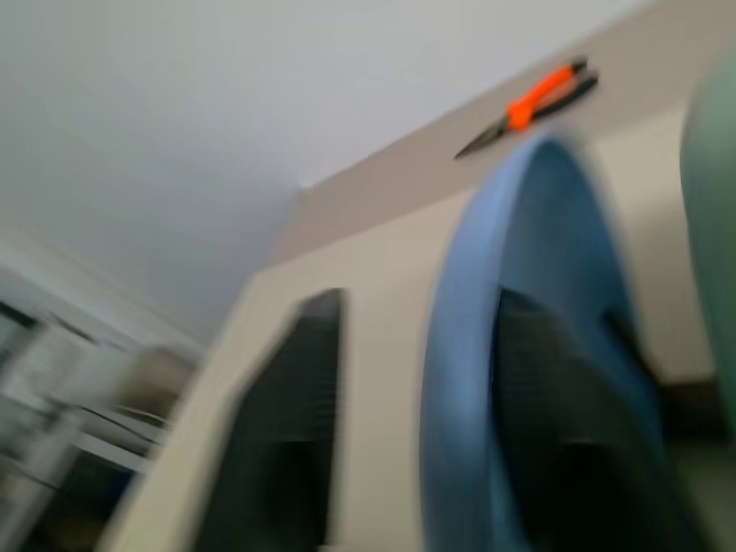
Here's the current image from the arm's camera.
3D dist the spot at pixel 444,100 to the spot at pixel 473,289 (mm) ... 579
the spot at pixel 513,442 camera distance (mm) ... 64
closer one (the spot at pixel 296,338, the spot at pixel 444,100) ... spot at pixel 296,338
